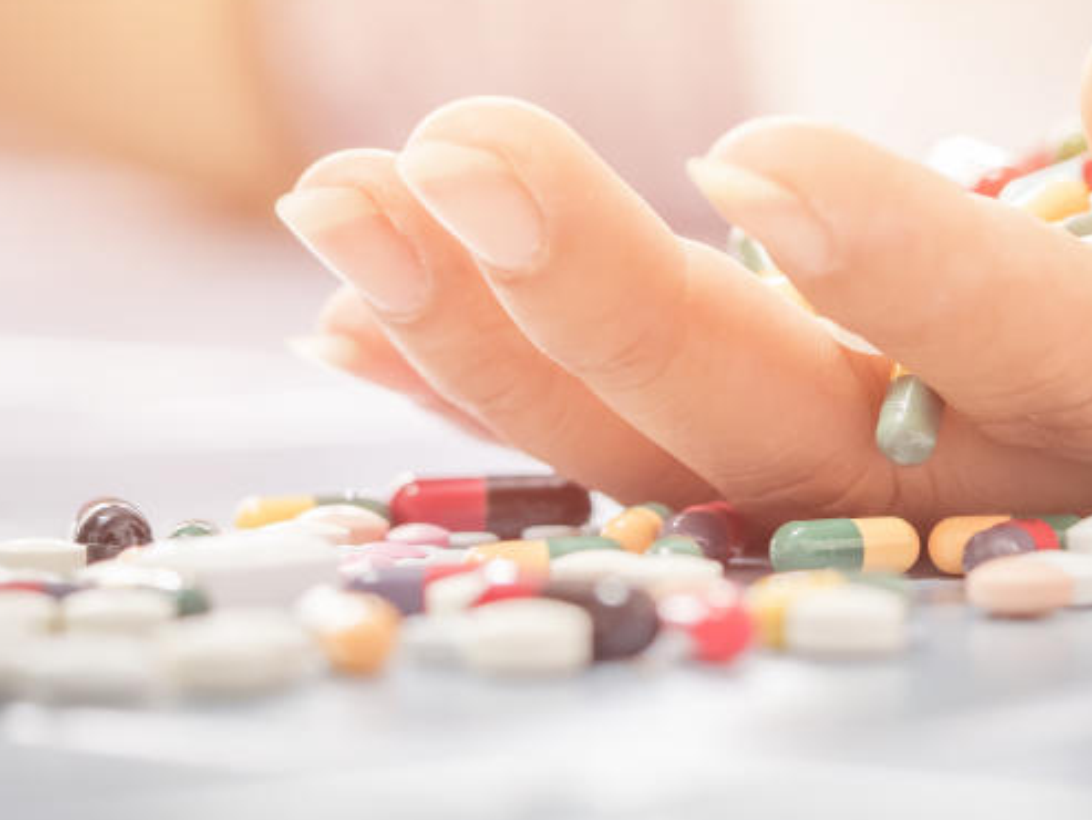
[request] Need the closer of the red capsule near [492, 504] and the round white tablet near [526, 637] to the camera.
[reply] round white tablet
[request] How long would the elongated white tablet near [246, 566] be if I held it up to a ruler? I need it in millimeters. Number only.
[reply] 18
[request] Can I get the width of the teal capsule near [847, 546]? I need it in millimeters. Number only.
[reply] 5
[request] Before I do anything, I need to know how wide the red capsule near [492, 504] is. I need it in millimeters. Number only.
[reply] 6
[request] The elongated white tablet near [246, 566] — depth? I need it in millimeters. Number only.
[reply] 279
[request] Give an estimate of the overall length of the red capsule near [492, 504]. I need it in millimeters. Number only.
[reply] 22
